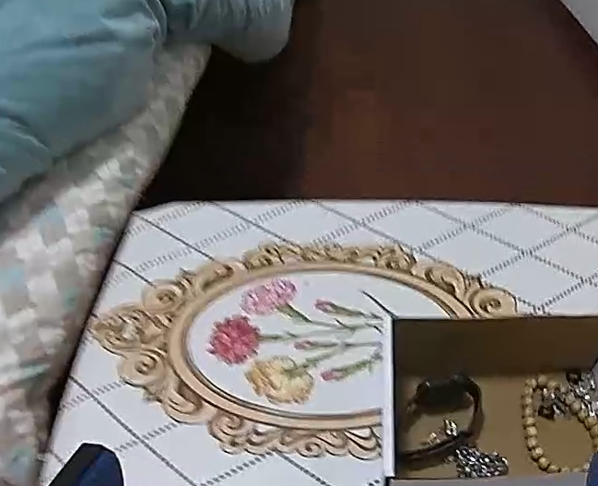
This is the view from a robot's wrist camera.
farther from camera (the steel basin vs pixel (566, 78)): No steel basin visible.
